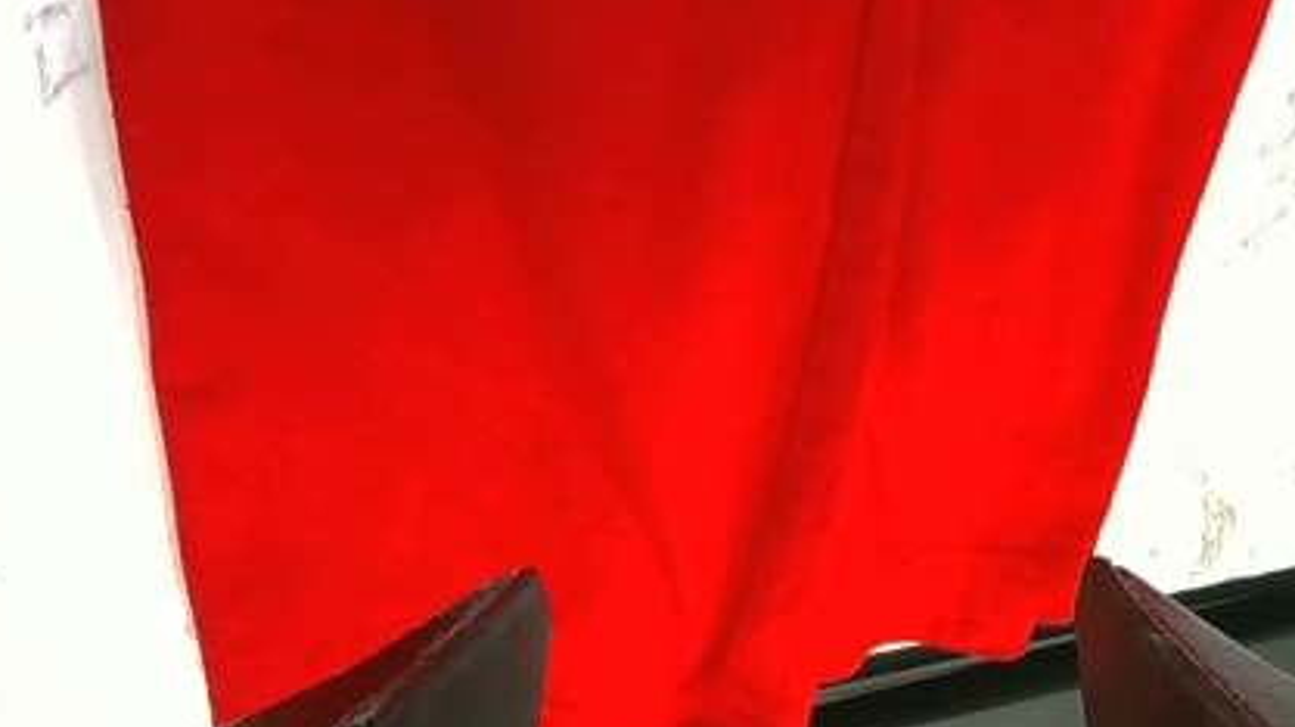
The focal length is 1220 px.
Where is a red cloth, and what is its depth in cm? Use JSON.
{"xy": [709, 163], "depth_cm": 22.1}
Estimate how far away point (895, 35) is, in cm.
22.0
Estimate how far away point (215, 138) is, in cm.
19.2
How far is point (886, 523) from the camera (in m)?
0.28
